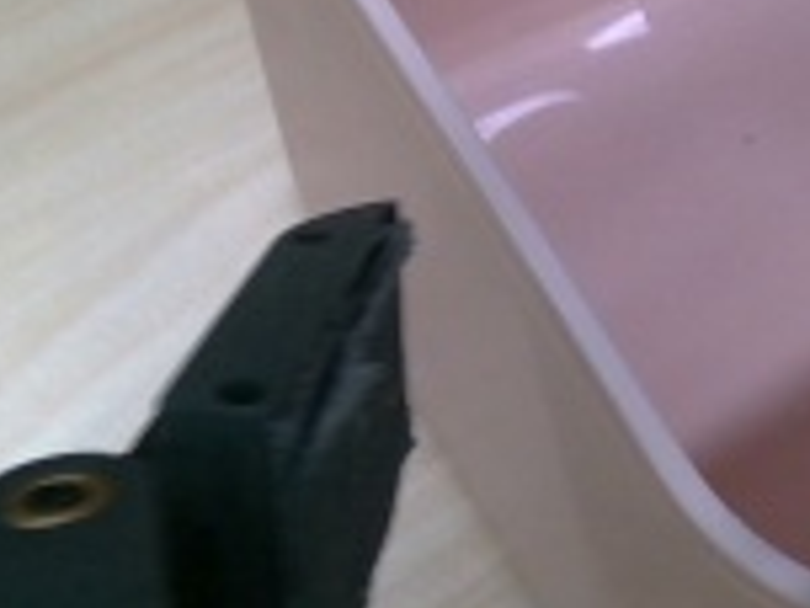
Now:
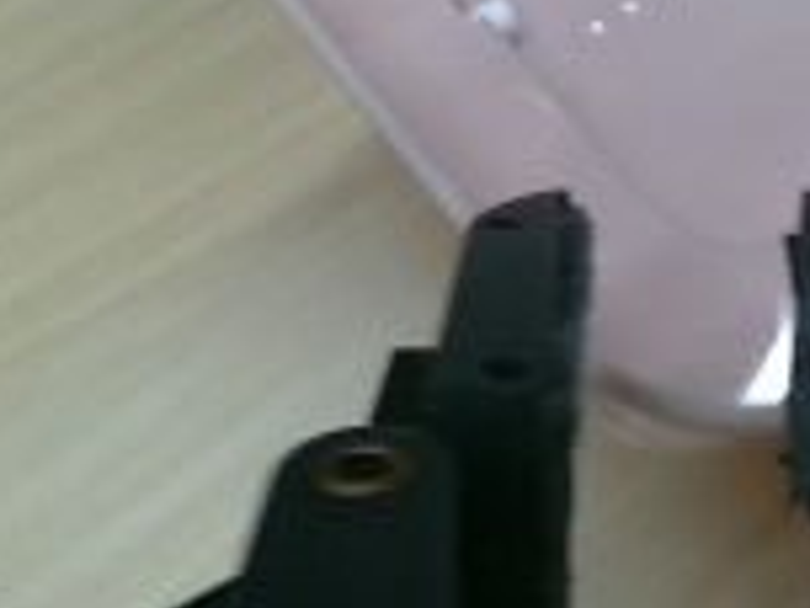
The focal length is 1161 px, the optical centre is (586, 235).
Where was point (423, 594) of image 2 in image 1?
on the gripper
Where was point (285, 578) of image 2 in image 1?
on the gripper
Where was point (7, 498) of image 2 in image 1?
out of view
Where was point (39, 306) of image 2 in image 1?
out of view
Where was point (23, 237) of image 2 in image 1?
out of view
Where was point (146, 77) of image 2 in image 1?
out of view
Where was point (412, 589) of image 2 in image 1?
on the gripper
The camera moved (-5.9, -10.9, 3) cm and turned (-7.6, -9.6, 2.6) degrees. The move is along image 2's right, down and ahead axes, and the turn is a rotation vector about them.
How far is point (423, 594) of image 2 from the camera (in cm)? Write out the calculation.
In image 1: it moves with the camera, so can't triangulate
Depth by eye ≈ 6.1 cm
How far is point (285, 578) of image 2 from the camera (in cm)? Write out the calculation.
In image 1: it moves with the camera, so can't triangulate
Depth by eye ≈ 6.3 cm
